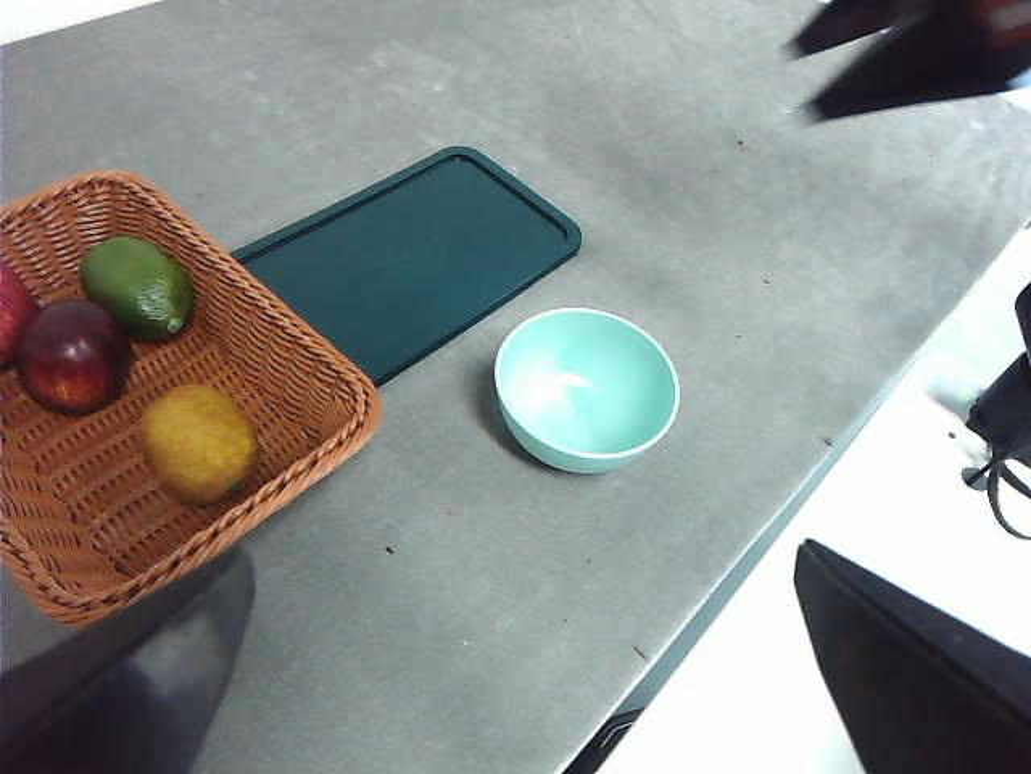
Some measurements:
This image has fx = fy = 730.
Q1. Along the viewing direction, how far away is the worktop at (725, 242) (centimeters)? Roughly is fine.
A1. 65 centimeters

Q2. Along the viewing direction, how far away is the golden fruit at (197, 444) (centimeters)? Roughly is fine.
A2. 40 centimeters

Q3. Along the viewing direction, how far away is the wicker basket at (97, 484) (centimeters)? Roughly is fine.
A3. 43 centimeters

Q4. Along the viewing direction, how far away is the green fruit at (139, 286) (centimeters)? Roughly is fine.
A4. 45 centimeters

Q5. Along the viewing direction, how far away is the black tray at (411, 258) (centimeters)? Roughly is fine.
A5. 58 centimeters

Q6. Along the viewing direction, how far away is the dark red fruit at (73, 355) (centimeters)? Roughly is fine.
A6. 42 centimeters

